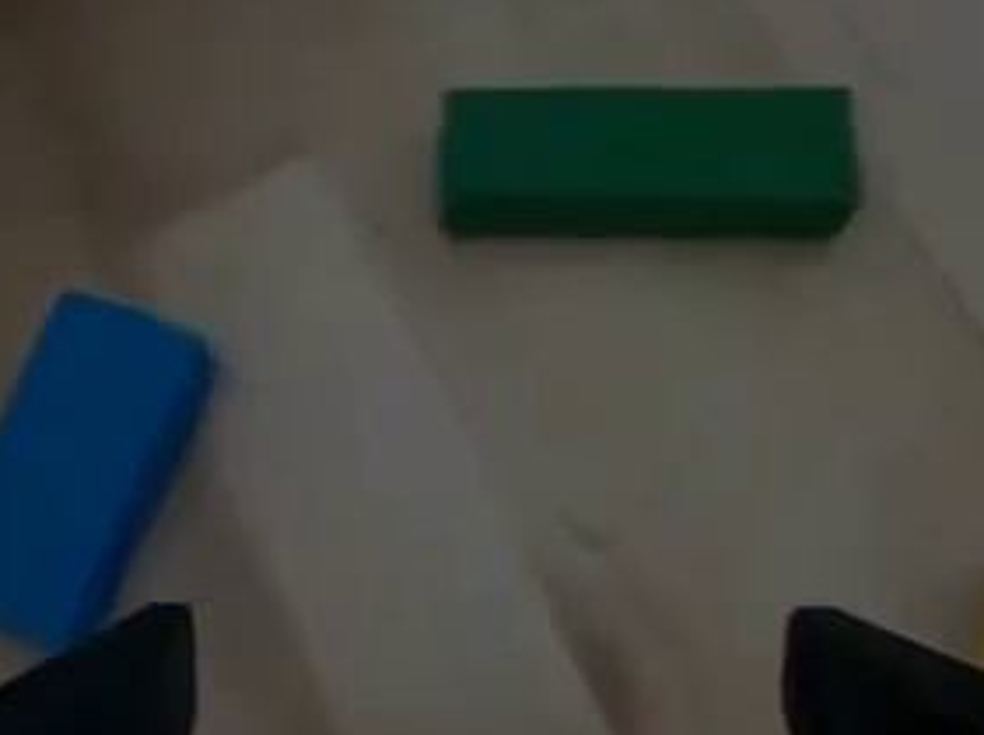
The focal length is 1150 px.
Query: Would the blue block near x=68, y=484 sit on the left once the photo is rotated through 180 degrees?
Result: No.
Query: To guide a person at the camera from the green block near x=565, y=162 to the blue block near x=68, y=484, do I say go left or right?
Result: Left.
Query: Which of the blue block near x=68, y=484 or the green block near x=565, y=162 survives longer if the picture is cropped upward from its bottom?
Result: The green block.
